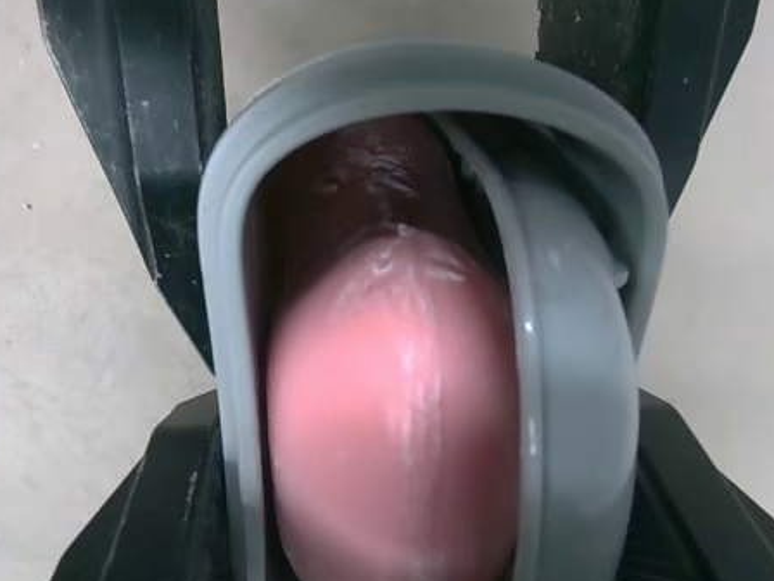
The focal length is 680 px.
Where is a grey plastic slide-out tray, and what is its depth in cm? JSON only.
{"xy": [565, 166], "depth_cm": 6.7}
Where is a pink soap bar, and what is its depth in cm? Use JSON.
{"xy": [393, 374], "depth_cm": 5.7}
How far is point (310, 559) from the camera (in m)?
0.064
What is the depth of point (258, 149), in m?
0.063
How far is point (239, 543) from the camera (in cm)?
6.7
